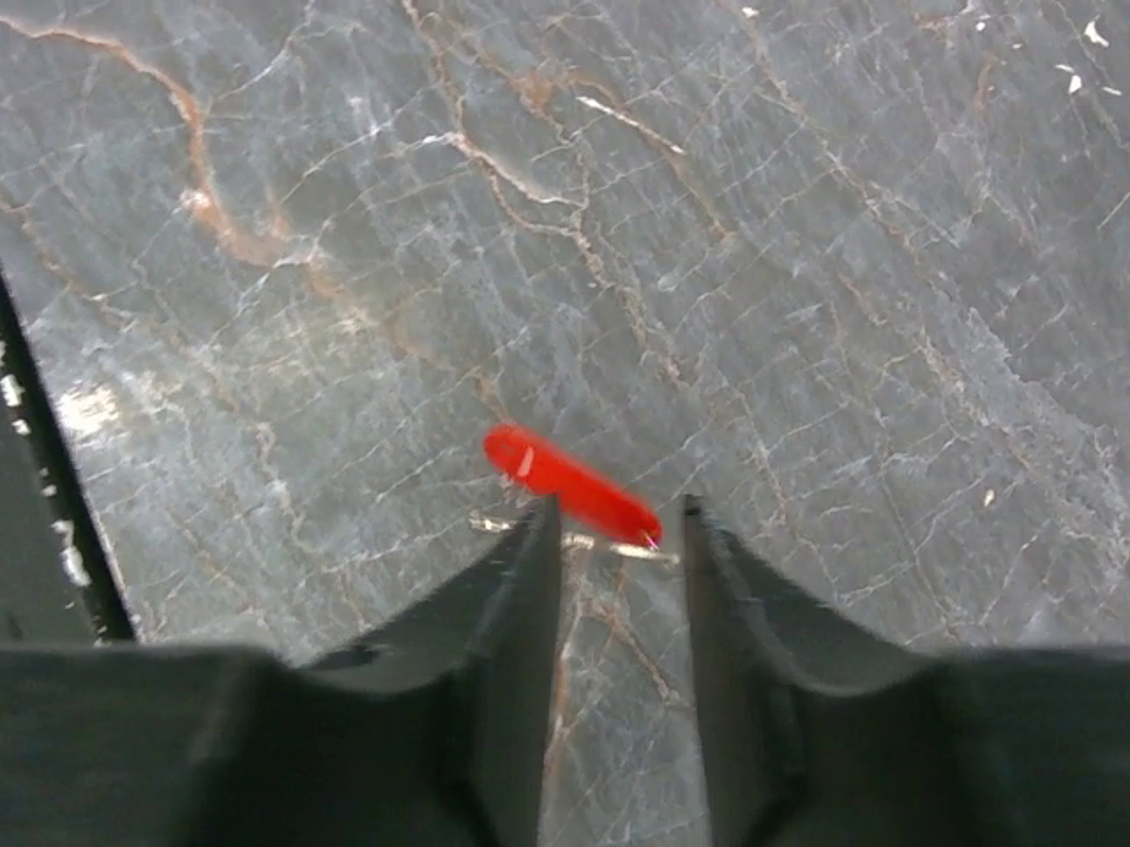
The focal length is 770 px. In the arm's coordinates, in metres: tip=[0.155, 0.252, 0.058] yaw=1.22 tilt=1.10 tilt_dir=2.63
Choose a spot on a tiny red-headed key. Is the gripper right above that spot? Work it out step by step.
Tiny red-headed key: pixel (527, 457)
Where the gripper would land: (568, 526)
Error right in the image ≈ -0.011 m
Error up in the image ≈ 0.017 m
Image right, in the arm's axes = (cos(yaw), sin(yaw)) = (cos(1.22), sin(1.22)) = (0.344, 0.939)
Image up, in the arm's axes = (-sin(yaw), cos(yaw)) = (-0.939, 0.344)
Move = error right * image right + error up * image up = -0.011 * (0.344, 0.939) + 0.017 * (-0.939, 0.344) = (-0.020, -0.004) m
Target = tip + move = (0.155, 0.252) + (-0.020, -0.004) = (0.135, 0.248) m
Distance to move = sqrt((-0.020)^2 + (-0.004)^2) = 0.02040 m
Lined up (within 0.02 m)? 0.02040 >= 0.02, so no
